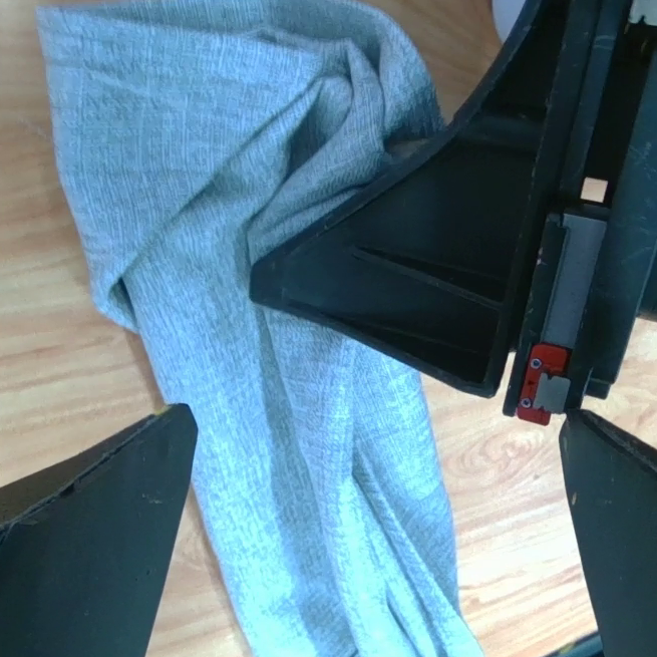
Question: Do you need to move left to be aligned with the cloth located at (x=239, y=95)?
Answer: Yes.

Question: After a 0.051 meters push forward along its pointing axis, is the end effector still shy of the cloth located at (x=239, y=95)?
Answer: Yes.

